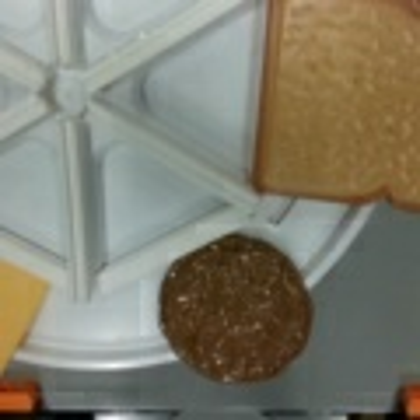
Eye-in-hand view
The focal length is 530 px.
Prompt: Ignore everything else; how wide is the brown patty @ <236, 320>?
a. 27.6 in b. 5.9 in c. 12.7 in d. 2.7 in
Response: d. 2.7 in

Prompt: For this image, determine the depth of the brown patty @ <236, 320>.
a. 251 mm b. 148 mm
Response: a. 251 mm

